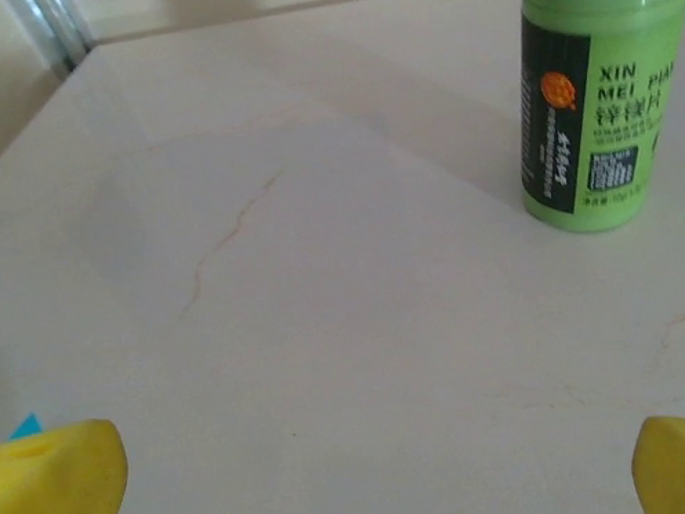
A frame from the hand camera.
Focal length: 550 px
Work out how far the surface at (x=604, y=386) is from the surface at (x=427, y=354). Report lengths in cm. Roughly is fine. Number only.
6
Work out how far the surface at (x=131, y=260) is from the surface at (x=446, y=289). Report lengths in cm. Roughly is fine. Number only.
15
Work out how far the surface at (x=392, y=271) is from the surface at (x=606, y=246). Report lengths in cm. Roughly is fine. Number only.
8
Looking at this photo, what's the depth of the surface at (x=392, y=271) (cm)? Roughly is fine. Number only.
22
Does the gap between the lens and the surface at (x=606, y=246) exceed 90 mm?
Yes
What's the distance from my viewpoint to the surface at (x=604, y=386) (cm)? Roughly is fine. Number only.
17
